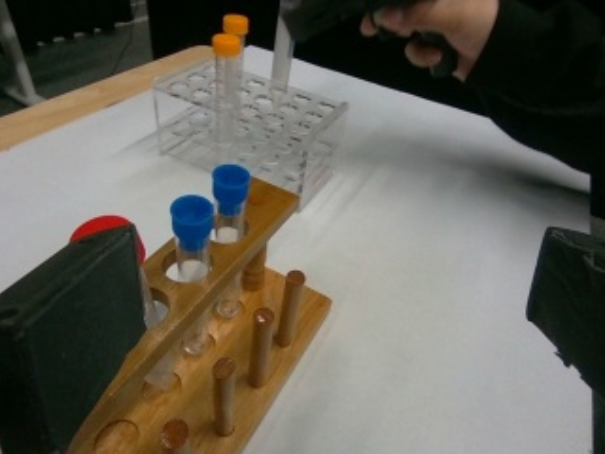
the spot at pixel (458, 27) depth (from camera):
31.1 centimetres
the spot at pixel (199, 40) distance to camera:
147.5 centimetres
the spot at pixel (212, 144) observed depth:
37.8 centimetres
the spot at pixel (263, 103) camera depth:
35.8 centimetres
